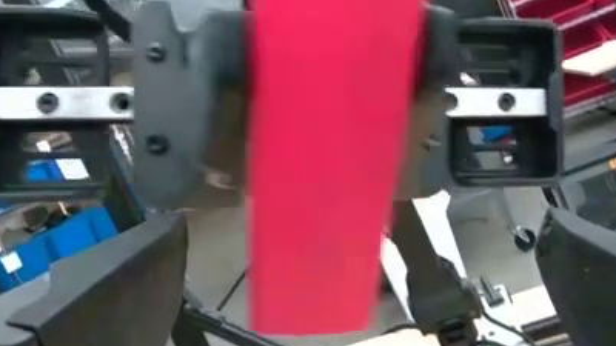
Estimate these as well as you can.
1. What's the range from the camera to the spot at [479, 48]? A rough figure will do. Spell it out.
one hundred seventy-one millimetres
2. What's the range from the camera to the red bar @ [327, 109]? A rough figure will do. Spell it out.
eighty-three millimetres
3. What's the range from the camera to the spot at [157, 269]? A rough figure will do. Spell it out.
ninety-one millimetres
4. What's the range from the camera to the spot at [87, 216]? A rough figure will do. Spell it out.
three thousand eight hundred ninety-two millimetres
5. What's the range from the camera to the spot at [100, 280]? A rough figure will do. Spell it out.
seventy-three millimetres
6. What's the range from the camera to the spot at [345, 88]? A rough figure will do. Spell it out.
eighty-two millimetres
